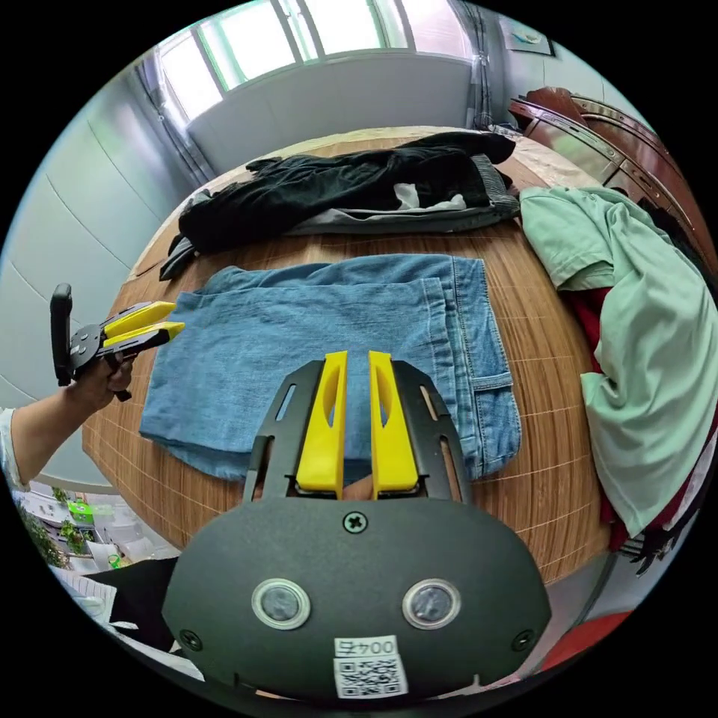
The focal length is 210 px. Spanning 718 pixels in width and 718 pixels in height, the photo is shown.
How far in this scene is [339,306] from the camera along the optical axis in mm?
277

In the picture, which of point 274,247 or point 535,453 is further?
point 274,247

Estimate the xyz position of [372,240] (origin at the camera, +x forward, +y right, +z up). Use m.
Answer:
(0.357, 0.022, 0.233)

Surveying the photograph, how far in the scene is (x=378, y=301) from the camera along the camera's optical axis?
267 mm

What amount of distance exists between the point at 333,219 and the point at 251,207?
19.6 centimetres

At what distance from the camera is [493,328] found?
0.720 feet

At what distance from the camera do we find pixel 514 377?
9.04 inches

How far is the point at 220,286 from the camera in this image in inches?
13.56

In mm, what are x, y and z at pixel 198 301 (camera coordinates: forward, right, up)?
(348, -339, 128)

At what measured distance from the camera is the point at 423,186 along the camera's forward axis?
0.323 meters

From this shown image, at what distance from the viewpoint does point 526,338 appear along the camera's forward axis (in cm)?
24.3

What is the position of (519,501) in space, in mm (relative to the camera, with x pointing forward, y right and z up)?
(173, 193, -167)

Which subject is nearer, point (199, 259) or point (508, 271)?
point (508, 271)

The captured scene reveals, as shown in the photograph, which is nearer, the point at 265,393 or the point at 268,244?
the point at 265,393

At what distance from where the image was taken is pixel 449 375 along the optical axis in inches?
8.24

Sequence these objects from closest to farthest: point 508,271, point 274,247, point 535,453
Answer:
point 535,453
point 508,271
point 274,247

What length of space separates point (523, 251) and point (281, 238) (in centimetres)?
51.4

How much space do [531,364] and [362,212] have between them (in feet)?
1.252

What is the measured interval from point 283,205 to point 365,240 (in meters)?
0.189

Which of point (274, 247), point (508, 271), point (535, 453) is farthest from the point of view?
point (274, 247)

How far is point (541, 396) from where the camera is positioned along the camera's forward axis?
0.212m

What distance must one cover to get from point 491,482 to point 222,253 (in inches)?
28.04
